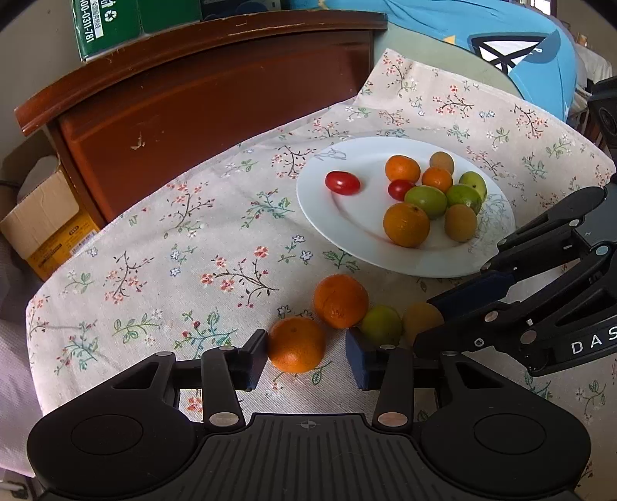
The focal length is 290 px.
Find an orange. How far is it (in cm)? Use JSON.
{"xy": [339, 298], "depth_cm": 16.0}
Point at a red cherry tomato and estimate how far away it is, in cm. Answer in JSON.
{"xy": [343, 183], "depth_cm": 23.9}
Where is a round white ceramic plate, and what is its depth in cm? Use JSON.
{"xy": [350, 221], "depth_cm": 22.5}
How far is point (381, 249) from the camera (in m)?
0.199
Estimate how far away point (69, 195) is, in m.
0.274
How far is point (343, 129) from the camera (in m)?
0.353
